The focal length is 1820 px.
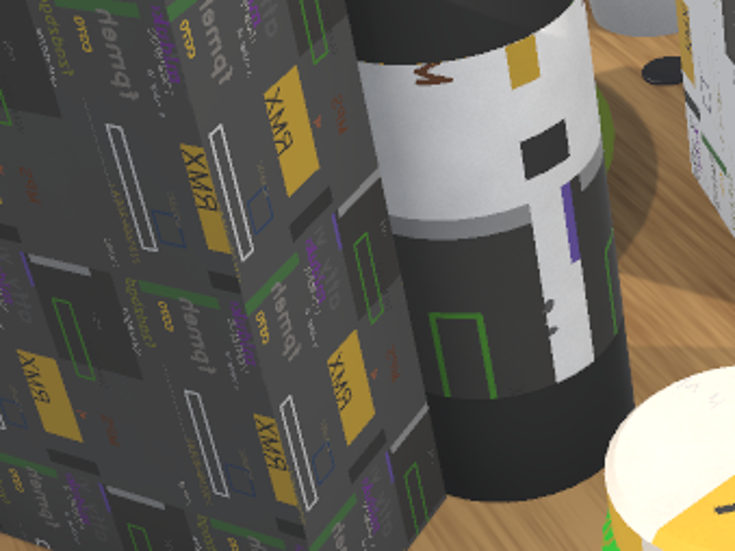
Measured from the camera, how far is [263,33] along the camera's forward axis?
0.43 m

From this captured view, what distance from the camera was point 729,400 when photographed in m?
0.35

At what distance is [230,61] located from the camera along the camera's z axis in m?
0.42

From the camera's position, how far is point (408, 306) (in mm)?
511

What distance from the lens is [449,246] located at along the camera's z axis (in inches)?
19.35

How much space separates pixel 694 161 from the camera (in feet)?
2.16
